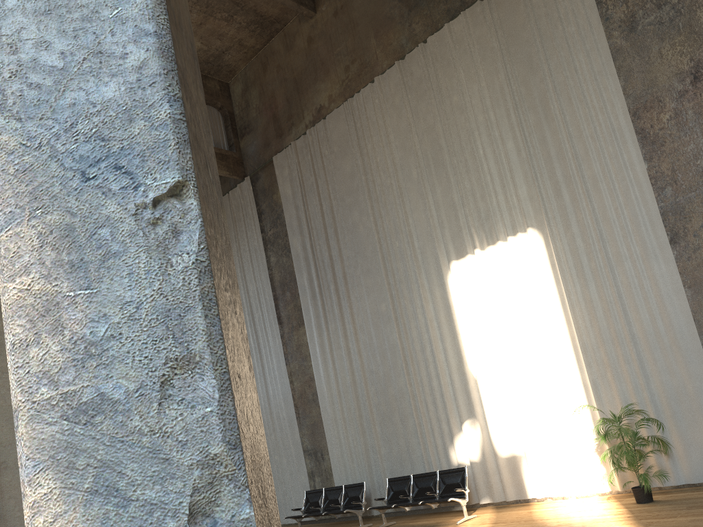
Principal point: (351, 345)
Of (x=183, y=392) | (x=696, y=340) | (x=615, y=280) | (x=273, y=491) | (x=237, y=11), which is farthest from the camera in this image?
(x=237, y=11)

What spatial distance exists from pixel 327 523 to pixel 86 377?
13.1 meters

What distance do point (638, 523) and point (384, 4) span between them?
1079 cm

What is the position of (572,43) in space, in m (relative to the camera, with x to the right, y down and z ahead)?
(3.47, -4.74, 9.48)

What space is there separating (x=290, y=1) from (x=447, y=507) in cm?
1106

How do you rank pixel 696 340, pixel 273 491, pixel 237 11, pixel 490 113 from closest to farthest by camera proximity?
pixel 273 491 < pixel 696 340 < pixel 490 113 < pixel 237 11

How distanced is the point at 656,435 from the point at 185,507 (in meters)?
9.20

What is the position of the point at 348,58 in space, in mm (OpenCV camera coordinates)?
(-67, -6183, 13020)

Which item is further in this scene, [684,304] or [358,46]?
[358,46]

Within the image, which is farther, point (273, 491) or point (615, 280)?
point (615, 280)

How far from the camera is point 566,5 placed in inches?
376

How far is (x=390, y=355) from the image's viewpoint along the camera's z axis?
478 inches

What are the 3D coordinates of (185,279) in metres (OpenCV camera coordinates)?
(-0.25, -0.10, 0.92)

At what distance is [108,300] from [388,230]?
37.5 feet

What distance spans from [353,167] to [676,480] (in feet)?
27.6

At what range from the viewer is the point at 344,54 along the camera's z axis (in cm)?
1309

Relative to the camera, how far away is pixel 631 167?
29.2 feet

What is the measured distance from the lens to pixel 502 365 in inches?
412

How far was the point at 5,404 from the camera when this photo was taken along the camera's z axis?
398 cm

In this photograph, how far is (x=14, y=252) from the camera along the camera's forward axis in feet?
3.03

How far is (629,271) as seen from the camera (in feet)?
29.3

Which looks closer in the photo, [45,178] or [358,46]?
[45,178]

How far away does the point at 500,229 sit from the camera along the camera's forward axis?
1043 cm
